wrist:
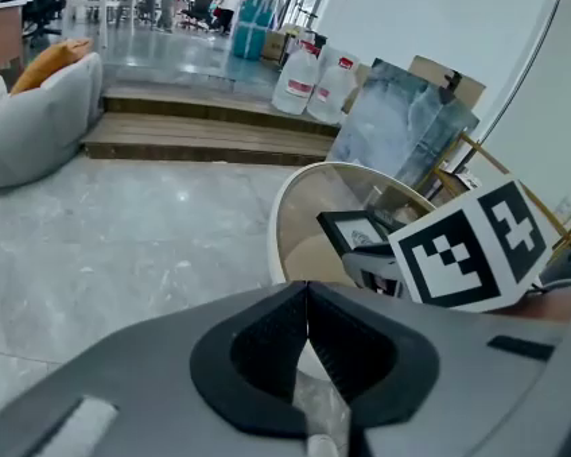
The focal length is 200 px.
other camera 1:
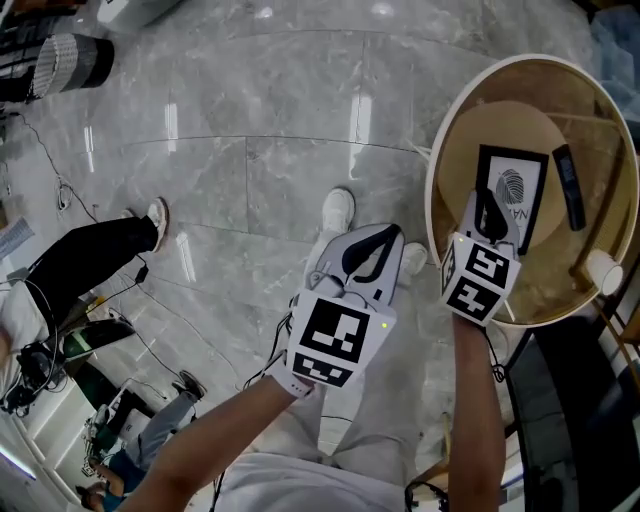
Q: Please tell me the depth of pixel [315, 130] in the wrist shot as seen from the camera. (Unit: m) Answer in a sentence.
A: Pixel [315, 130] in the wrist shot is at a depth of 1.480 meters.
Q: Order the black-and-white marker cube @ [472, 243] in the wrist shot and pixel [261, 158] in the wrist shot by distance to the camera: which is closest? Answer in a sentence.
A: Depth-wise, of the black-and-white marker cube @ [472, 243] in the wrist shot and pixel [261, 158] in the wrist shot, the nearer is the black-and-white marker cube @ [472, 243] in the wrist shot.
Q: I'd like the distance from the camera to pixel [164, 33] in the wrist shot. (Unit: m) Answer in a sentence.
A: From where the picture was taken, pixel [164, 33] in the wrist shot is about 2.090 meters away.
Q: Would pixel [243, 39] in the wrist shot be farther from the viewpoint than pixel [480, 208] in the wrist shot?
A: yes
